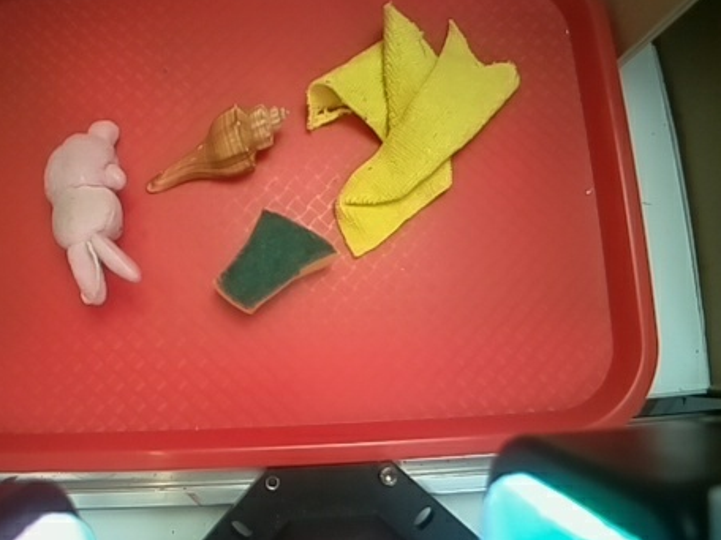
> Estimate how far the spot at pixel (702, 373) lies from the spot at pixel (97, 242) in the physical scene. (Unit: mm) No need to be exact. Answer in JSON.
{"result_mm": 355}
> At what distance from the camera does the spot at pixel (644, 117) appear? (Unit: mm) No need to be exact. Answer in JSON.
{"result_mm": 343}
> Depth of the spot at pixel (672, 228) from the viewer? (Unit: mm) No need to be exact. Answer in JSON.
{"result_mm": 335}
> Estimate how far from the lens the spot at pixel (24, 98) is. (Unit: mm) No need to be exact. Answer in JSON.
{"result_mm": 283}
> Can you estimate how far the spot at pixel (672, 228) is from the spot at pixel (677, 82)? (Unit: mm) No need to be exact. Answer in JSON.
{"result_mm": 91}
